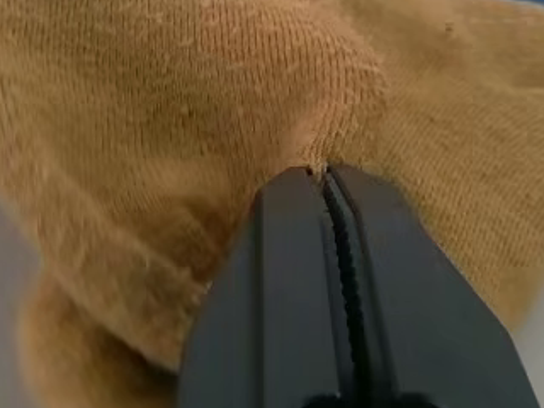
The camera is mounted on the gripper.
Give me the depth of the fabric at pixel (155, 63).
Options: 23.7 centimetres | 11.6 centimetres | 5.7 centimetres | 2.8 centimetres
11.6 centimetres

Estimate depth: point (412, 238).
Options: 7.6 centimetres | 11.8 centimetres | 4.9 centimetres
7.6 centimetres

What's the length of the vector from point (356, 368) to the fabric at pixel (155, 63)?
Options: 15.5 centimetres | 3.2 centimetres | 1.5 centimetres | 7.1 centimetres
7.1 centimetres

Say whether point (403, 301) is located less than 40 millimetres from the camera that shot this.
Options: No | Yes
No

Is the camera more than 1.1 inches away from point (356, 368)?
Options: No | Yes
Yes

